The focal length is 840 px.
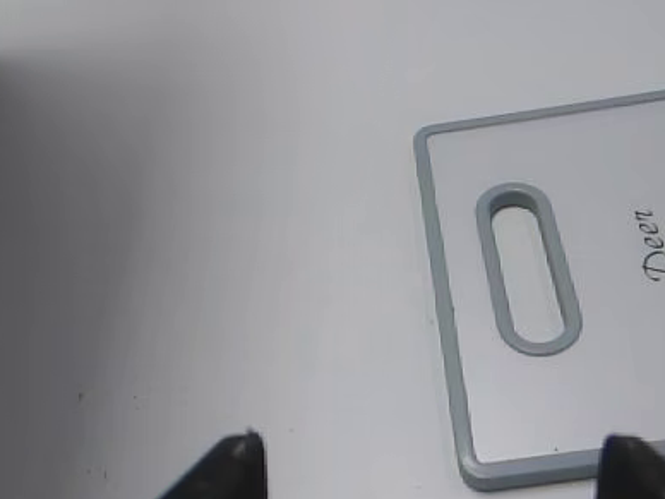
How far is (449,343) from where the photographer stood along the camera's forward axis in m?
0.392

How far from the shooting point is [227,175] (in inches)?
19.58

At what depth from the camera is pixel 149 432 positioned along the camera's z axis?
15.37 inches

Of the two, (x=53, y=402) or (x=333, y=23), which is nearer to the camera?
(x=53, y=402)

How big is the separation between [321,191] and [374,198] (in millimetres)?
31

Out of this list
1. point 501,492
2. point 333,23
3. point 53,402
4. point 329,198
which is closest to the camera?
point 501,492

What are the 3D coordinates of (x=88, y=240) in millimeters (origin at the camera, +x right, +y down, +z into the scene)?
(-132, -4, 477)

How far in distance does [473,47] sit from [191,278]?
9.45 inches

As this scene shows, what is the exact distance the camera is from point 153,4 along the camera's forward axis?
624 mm

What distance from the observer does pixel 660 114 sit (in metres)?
0.465

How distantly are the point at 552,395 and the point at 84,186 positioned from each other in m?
0.297

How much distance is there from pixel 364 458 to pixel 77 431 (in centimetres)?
13.3

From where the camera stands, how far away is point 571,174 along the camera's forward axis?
44.6 centimetres

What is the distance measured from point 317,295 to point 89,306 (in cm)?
11.7

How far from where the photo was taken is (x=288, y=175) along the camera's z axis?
490 millimetres

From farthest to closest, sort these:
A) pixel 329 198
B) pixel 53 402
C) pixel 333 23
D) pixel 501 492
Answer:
pixel 333 23, pixel 329 198, pixel 53 402, pixel 501 492

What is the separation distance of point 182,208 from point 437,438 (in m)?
0.205

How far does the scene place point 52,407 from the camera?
0.408m

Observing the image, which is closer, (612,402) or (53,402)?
(612,402)

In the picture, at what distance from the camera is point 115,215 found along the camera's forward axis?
0.487m

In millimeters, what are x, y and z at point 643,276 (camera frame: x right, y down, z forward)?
(150, 13, 394)

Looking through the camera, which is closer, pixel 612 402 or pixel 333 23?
pixel 612 402

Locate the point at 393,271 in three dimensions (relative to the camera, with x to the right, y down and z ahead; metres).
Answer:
(0.031, 0.011, 0.431)
